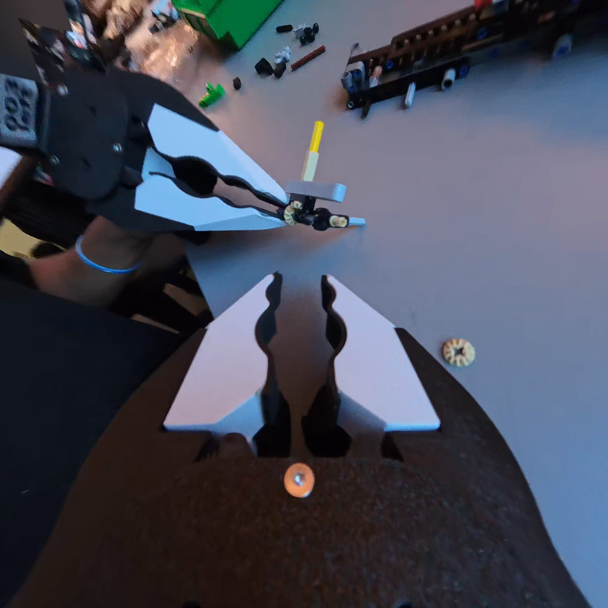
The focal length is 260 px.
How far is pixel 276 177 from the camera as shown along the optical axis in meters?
0.23

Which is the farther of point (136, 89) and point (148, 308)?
point (148, 308)

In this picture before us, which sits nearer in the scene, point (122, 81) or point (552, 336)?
point (552, 336)

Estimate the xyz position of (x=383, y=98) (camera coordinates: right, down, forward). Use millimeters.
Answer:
(63, -163, 202)

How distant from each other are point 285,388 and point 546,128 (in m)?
0.21

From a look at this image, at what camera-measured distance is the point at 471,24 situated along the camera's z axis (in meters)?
0.16

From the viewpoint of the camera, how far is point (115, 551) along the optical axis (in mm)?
41

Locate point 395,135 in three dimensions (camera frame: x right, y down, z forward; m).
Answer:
(0.066, -0.122, 0.185)

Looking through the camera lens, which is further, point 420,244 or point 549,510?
point 420,244

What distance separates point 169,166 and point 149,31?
1.06m

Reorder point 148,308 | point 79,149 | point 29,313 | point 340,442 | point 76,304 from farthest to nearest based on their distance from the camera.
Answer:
point 148,308 → point 76,304 → point 29,313 → point 79,149 → point 340,442

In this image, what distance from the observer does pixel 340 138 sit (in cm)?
21.2

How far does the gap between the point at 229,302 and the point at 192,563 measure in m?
0.18

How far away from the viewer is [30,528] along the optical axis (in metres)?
0.14

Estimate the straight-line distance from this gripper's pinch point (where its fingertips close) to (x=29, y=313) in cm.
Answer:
20.4

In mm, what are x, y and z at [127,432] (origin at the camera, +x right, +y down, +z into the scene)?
(-42, 31, 61)

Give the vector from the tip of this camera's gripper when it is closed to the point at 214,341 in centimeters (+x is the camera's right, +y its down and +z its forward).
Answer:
(-3.0, 2.8, -6.4)

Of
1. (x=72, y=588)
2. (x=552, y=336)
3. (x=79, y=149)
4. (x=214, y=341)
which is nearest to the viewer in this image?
(x=72, y=588)

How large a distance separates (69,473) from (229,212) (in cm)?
18.9

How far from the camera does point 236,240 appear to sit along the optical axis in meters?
0.23

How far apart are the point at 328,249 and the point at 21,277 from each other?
32.5 centimetres

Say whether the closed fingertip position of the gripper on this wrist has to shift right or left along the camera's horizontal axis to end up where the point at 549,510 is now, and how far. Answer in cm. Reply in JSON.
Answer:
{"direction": "right", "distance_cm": 9.0}

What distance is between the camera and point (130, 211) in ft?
0.55

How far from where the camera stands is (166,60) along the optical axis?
1.512 feet

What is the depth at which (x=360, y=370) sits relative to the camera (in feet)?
0.25

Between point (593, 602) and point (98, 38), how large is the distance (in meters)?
1.81

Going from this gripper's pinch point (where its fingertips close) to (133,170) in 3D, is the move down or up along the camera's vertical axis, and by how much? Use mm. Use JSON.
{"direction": "up", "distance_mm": 72}
